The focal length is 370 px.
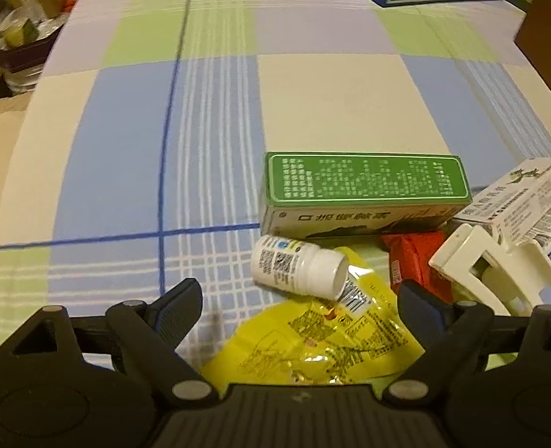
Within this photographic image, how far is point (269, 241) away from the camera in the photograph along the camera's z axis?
195 mm

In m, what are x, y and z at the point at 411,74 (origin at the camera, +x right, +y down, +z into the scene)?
(0.129, -0.142, 0.318)

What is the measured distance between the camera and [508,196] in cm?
21.5

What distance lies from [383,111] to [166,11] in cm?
25.8

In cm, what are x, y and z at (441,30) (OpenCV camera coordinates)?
(19.9, -23.3, 37.3)

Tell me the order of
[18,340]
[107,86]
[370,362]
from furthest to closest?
1. [107,86]
2. [370,362]
3. [18,340]

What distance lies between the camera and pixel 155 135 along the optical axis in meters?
0.257

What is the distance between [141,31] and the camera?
32.4 cm

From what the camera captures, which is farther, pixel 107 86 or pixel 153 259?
pixel 107 86

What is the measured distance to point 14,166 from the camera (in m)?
0.234

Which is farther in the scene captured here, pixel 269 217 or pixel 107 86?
pixel 107 86

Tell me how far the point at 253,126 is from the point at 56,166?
152 millimetres

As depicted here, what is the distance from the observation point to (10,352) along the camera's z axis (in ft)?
0.219

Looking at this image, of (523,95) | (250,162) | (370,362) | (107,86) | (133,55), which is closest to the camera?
(370,362)

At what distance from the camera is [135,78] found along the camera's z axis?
0.944ft

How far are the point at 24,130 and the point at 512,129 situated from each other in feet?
1.446

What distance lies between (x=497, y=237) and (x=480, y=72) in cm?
24.3

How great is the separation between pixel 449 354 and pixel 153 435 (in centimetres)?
6.2

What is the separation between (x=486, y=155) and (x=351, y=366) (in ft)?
0.703

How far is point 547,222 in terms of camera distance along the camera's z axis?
216 millimetres

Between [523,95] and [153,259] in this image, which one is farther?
[523,95]

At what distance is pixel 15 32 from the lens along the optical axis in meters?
0.636

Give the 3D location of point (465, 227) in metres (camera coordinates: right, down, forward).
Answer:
(0.100, 0.003, 0.178)
